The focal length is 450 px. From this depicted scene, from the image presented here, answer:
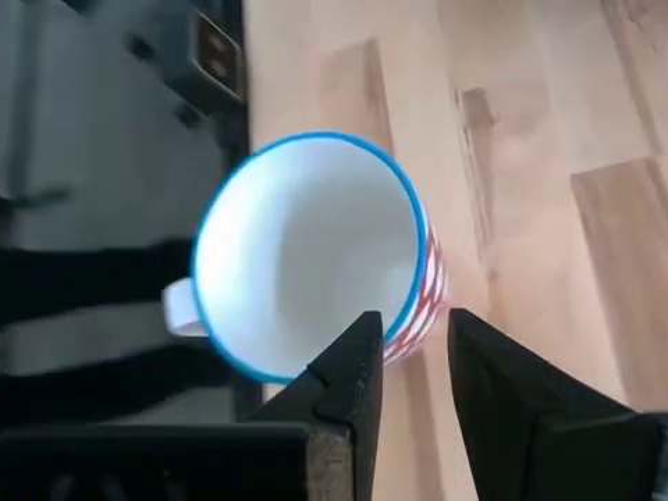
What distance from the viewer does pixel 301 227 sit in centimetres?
16.9

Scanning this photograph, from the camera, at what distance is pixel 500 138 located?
23.7 cm

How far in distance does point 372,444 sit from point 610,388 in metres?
0.160

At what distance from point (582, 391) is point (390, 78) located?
0.799 feet

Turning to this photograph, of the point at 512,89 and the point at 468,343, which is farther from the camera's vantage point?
the point at 512,89

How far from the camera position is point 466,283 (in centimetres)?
22.8

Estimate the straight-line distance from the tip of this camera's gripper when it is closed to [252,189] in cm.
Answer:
8.5

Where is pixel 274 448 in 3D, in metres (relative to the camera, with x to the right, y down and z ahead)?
(-0.005, 0.015, 0.036)

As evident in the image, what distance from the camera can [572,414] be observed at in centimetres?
5.8

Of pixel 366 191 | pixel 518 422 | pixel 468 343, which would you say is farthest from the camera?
pixel 366 191

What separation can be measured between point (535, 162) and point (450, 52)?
0.283 feet

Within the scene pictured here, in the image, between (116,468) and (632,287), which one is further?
(632,287)

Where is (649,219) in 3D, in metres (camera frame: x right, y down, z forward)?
(0.148, -0.015, 0.198)

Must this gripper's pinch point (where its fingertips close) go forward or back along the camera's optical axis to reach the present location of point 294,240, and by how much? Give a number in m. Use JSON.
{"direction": "forward", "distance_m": 0.062}

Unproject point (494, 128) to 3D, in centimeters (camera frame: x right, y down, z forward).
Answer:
(8.8, -6.6, 23.9)

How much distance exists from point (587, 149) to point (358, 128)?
129mm

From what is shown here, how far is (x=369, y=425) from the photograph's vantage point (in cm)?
7.9

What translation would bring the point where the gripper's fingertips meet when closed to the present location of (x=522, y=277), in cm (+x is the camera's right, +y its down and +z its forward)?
(7.4, -0.6, 10.9)

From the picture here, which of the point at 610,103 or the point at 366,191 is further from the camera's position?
the point at 610,103

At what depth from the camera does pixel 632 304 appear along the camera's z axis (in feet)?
0.637

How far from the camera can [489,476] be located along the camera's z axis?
76 mm

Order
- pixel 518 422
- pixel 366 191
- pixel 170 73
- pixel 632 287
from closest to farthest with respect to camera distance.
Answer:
pixel 518 422
pixel 366 191
pixel 632 287
pixel 170 73

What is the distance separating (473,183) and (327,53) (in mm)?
135

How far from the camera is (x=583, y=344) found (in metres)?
0.199

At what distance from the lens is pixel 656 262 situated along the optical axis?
194 mm

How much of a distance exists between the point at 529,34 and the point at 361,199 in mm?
167

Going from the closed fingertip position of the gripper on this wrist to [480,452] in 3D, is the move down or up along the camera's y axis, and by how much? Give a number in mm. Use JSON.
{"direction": "down", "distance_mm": 18}
